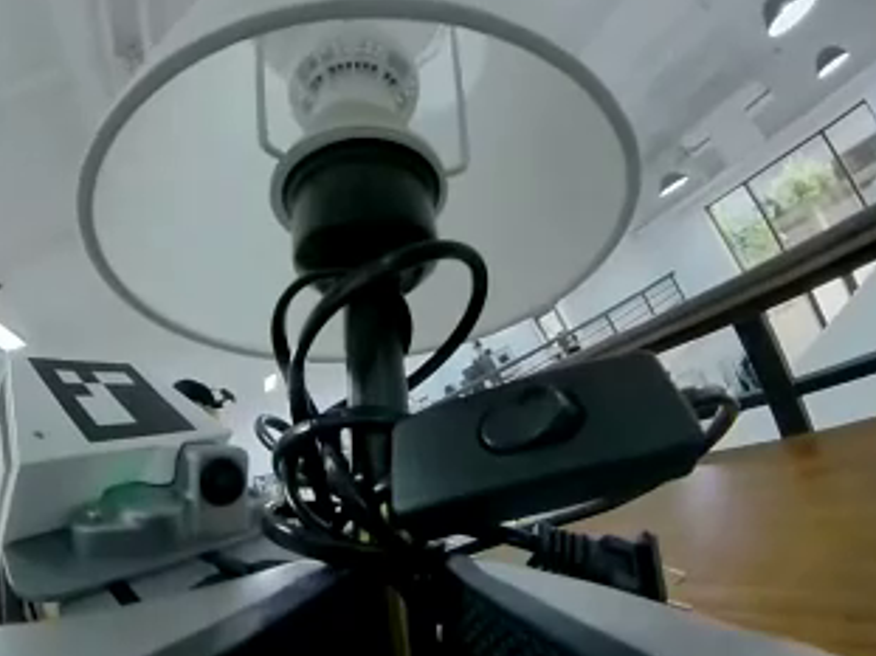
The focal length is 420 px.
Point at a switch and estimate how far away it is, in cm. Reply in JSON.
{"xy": [539, 418], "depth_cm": 10.3}
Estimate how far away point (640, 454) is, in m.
0.095
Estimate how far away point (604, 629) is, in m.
0.065
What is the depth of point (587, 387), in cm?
10.6
